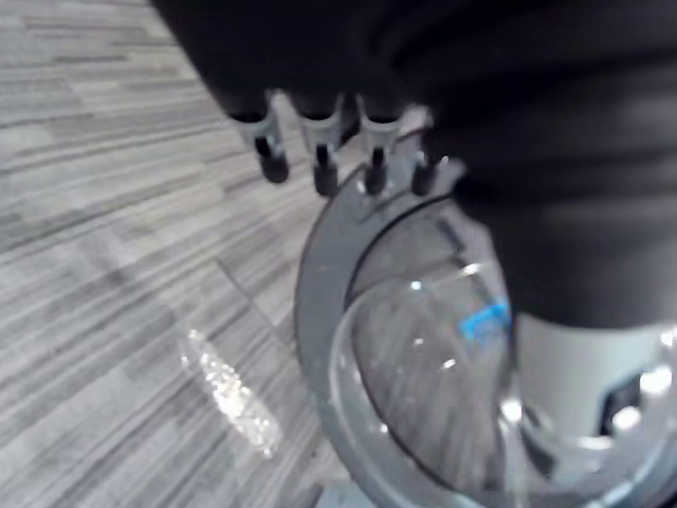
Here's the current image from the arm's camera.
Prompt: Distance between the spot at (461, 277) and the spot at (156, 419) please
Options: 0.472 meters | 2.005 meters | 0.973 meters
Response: 0.472 meters

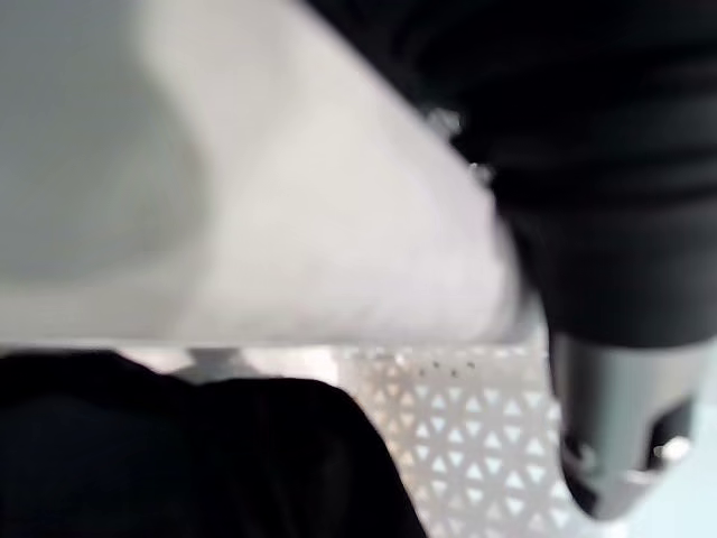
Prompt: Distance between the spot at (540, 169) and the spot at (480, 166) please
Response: 0.013 meters

